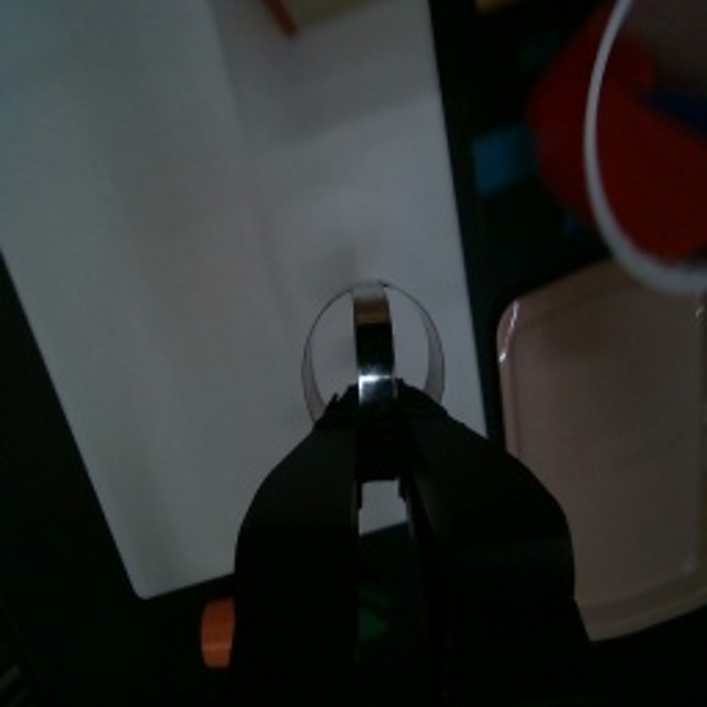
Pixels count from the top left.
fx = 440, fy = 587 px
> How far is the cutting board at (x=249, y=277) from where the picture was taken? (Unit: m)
approximately 0.22 metres
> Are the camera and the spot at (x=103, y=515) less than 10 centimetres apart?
no
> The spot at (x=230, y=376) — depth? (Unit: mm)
approximately 229 millimetres
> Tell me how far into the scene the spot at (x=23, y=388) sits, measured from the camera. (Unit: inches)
approximately 9 inches
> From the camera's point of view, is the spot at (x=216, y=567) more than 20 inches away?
no
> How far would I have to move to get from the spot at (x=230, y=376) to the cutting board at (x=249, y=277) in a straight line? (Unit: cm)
approximately 4 centimetres
